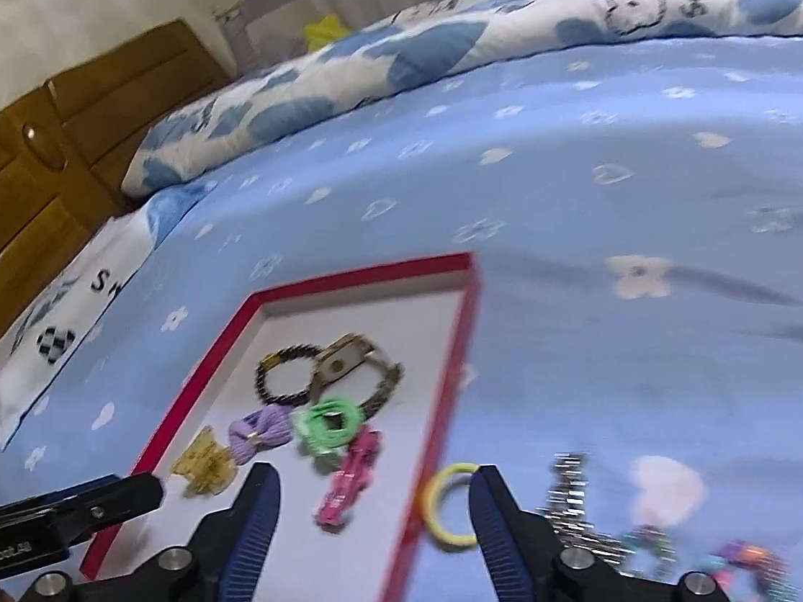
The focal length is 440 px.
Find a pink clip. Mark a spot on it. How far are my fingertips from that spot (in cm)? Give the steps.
Where the fingertips would meet: at (372, 481), depth ≈ 12.9 cm
Pink clip: at (351, 480), depth ≈ 22.4 cm
Forward = object depth - fingertip depth = 22.4 - 12.9 = 9.5 cm
Right of the fingertips ≈ -1.0 cm
Down from the fingertips ≈ 2.6 cm
Distance = √(forward² + right² + down²) = √(9.5² + (-1.0)² + 2.6²) = 9.9 cm
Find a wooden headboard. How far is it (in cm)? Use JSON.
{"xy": [2, 197], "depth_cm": 78.9}
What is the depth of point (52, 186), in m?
0.909
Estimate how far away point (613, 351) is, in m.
0.218
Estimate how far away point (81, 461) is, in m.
0.374
